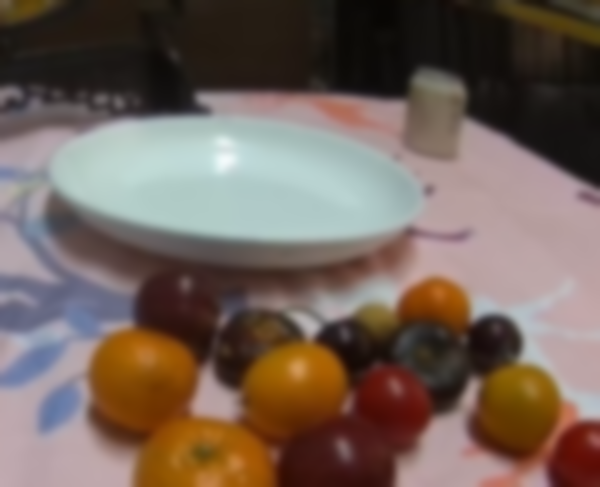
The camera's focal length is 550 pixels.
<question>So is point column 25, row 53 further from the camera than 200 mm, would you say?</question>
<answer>yes</answer>
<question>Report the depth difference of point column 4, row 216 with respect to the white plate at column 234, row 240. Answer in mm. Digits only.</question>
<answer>75</answer>
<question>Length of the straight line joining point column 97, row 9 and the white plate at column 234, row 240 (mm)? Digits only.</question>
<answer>1111</answer>
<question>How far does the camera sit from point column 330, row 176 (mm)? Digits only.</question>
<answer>451</answer>
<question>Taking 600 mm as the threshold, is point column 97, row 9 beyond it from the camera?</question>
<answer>yes</answer>
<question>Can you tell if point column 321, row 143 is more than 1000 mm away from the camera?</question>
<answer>no</answer>
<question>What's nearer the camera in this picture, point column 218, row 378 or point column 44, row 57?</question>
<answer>point column 218, row 378</answer>
